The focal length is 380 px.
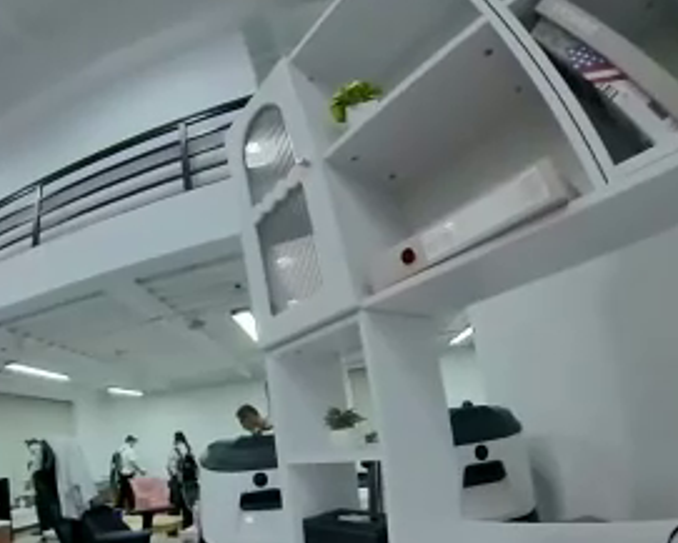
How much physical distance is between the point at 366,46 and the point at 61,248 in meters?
2.753

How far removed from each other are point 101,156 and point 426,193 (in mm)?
3174

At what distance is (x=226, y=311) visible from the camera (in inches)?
152.99

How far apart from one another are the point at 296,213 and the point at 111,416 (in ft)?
17.798

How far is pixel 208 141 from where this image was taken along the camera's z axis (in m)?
2.993

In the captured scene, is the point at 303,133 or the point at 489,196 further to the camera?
the point at 303,133

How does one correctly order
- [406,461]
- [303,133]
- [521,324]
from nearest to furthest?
[406,461] < [303,133] < [521,324]

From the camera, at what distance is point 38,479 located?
3.538 feet

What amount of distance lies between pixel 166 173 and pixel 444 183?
2.609 meters

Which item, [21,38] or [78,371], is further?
[78,371]

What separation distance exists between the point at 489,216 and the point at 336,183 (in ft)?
1.113

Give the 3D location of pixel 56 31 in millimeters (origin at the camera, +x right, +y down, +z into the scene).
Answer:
(-2691, -2831, 3150)

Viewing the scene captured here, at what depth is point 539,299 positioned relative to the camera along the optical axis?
140.9 cm

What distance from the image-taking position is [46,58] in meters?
3.228

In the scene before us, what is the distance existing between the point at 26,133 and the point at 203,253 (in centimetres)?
292.7

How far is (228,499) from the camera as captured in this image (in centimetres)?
113.8

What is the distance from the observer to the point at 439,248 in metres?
0.593

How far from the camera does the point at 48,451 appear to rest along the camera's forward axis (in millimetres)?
1202

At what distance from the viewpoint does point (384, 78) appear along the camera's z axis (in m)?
1.019

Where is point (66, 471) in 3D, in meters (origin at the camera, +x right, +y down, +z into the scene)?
(-1.160, 0.860, 1.190)

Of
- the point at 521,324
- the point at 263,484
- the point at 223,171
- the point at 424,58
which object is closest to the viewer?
the point at 424,58

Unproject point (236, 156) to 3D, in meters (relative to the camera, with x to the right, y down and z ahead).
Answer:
(-0.265, -0.326, 1.035)
